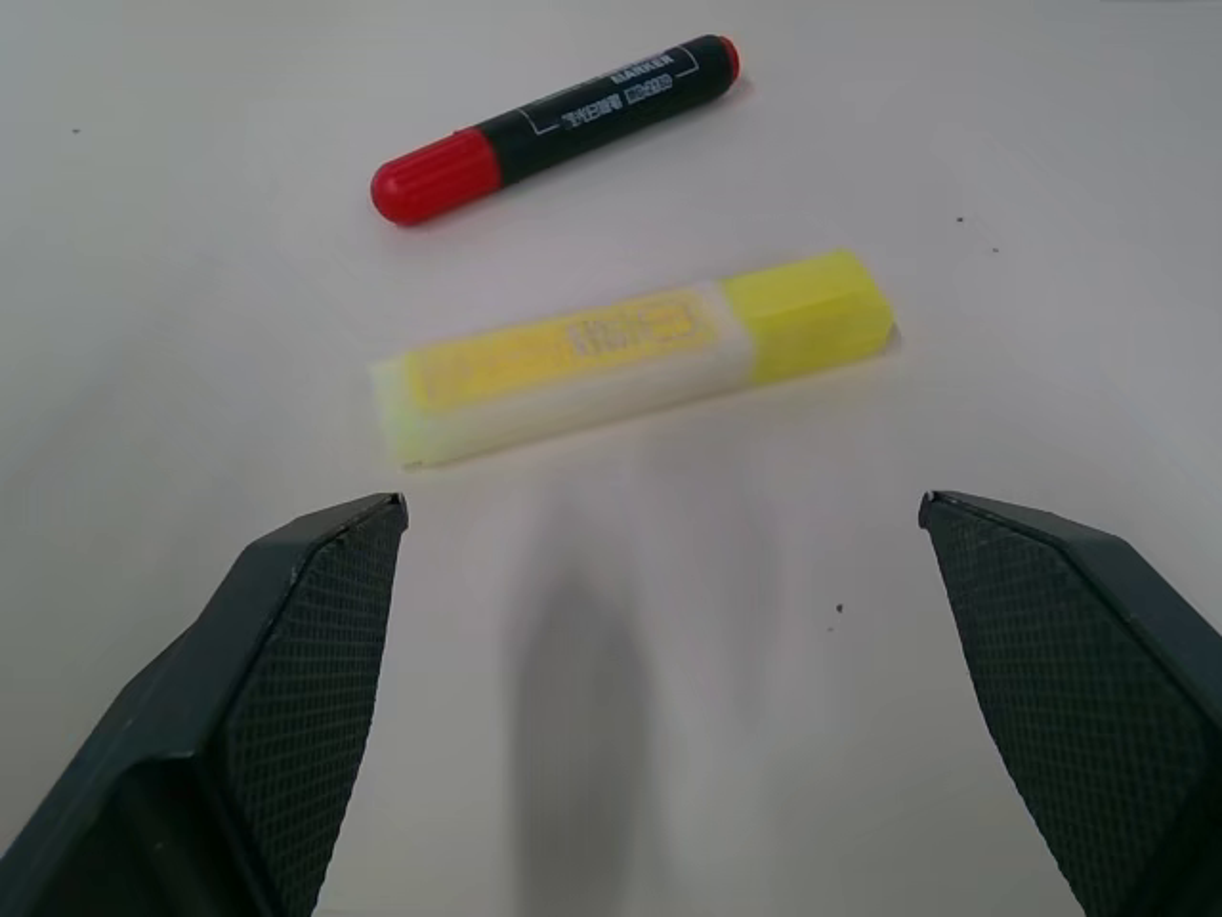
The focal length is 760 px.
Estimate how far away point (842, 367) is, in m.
0.163
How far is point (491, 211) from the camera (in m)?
0.189
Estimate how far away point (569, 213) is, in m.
0.189
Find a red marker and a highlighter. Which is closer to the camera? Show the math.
Red marker: pixel (552, 127), depth ~ 19.2 cm
Highlighter: pixel (631, 356), depth ~ 15.3 cm
Compare the depths: 15.3 < 19.2
Closer to the camera: highlighter
